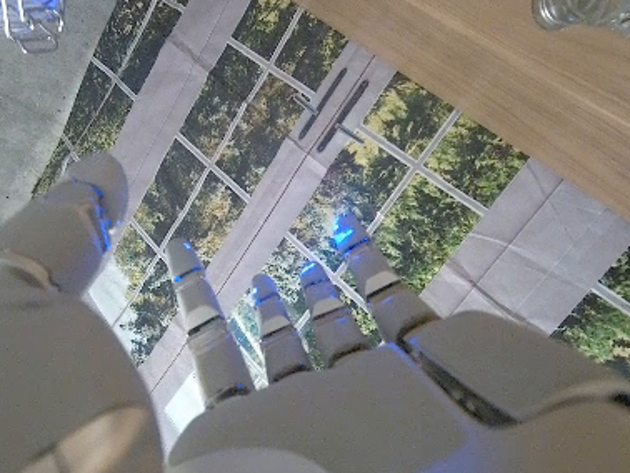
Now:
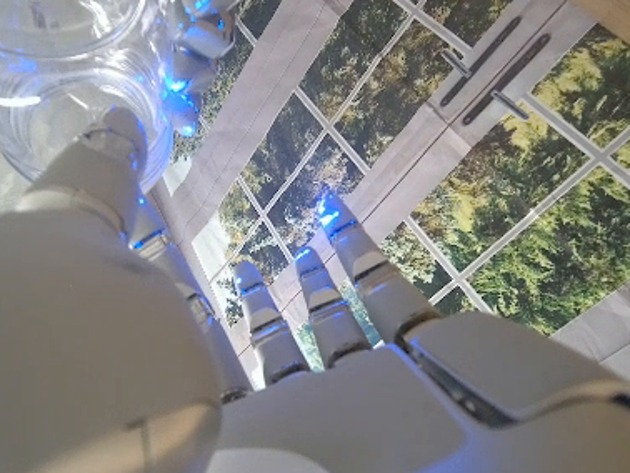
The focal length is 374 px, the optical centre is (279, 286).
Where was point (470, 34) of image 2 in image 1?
[313, 82]
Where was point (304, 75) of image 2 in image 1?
[183, 123]
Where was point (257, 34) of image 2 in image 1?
[136, 90]
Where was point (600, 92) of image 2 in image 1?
[408, 119]
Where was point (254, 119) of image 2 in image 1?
[141, 164]
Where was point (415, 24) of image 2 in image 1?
[270, 76]
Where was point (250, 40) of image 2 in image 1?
[130, 96]
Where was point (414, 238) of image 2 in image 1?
[294, 250]
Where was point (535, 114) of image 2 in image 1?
[368, 139]
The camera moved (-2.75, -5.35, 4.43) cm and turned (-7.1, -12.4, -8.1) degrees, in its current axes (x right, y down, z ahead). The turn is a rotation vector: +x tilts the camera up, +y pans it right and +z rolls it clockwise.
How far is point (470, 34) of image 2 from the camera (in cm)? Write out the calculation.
Match in image 1: (313, 82)
Lens distortion: small, but non-square pixels can throw off triangulation
Depth: about 51.9 cm
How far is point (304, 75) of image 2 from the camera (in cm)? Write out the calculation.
Match in image 1: (183, 123)
Lens distortion: small, but non-square pixels can throw off triangulation
Depth: about 69.4 cm
